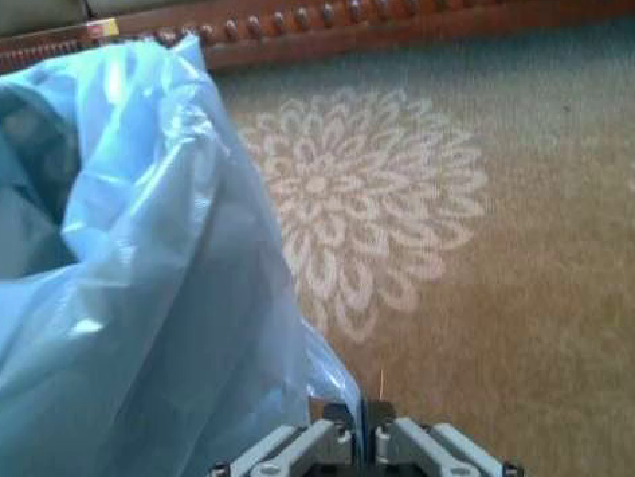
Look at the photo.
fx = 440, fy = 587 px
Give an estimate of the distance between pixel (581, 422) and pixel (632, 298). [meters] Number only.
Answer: 0.121
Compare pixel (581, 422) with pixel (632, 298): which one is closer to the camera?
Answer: pixel (581, 422)
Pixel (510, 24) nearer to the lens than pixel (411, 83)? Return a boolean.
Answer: True
